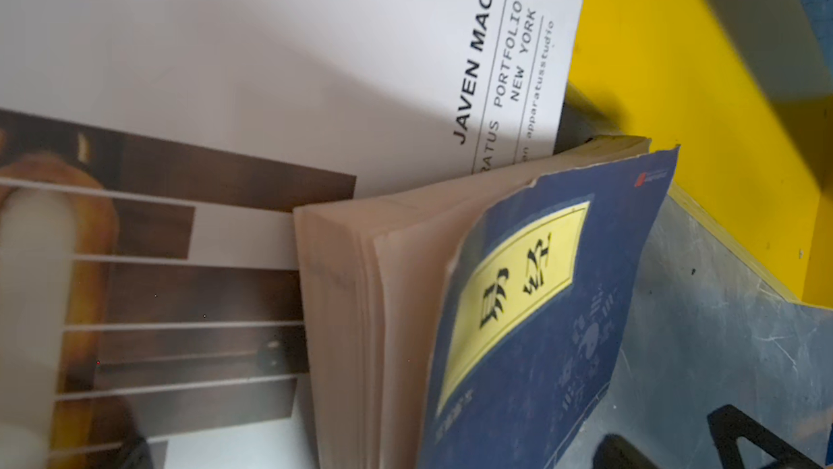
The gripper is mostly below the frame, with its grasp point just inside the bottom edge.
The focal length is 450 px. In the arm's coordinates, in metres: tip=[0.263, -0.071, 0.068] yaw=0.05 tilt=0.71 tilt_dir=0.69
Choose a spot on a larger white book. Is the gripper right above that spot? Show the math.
Larger white book: at (111, 33)
Spot straight below the gripper: (372, 466)
Offset right in the image ≈ -0.042 m
Offset up in the image ≈ 0.081 m
Image right, in the arm's axes = (cos(yaw), sin(yaw)) = (cos(0.05), sin(0.05)) = (0.999, 0.050)
Image up, in the arm's axes = (-sin(yaw), cos(yaw)) = (-0.050, 0.999)
Move = offset right × image right + offset up × image up = -0.042 × (0.999, 0.050) + 0.081 × (-0.050, 0.999) = (-0.046, 0.079) m
Target = tip + move = (0.263, -0.071) + (-0.046, 0.079) = (0.217, 0.008) m
Length of the move = √((-0.046)² + 0.079²) = 0.091 m
Lined up (within 0.02 m)? 0.091 ≥ 0.02, so no
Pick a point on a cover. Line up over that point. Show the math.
Cover: at (543, 277)
Spot straight below the gripper: (372, 466)
Offset right in the image ≈ 0.077 m
Offset up in the image ≈ 0.025 m
Image right, in the arm's axes = (cos(yaw), sin(yaw)) = (cos(0.05), sin(0.05)) = (0.999, 0.050)
Image up, in the arm's axes = (-sin(yaw), cos(yaw)) = (-0.050, 0.999)
Move = offset right × image right + offset up × image up = 0.077 × (0.999, 0.050) + 0.025 × (-0.050, 0.999) = (0.076, 0.029) m
Target = tip + move = (0.263, -0.071) + (0.076, 0.029) = (0.339, -0.042) m
Length of the move = √(0.076² + 0.029²) = 0.081 m
Lined up already (within 0.02 m)? 0.081 ≥ 0.02, so no
